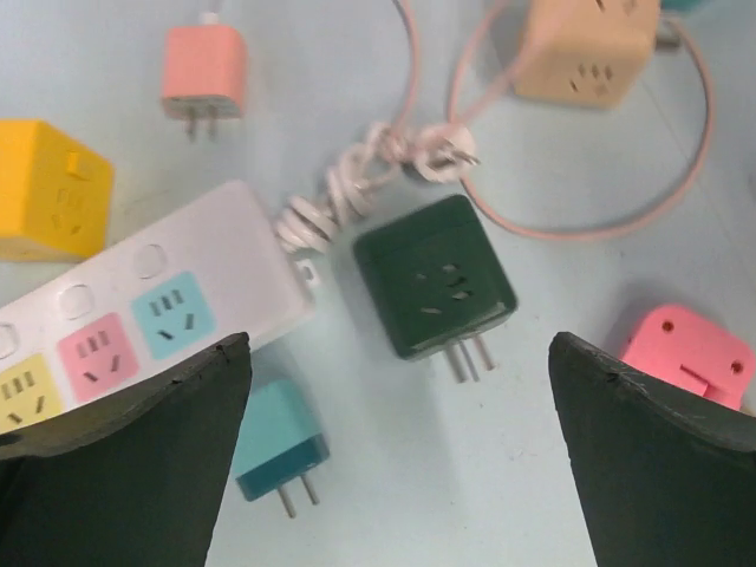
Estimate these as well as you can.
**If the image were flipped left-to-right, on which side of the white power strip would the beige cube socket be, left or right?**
left

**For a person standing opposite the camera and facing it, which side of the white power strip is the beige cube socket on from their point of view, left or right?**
left

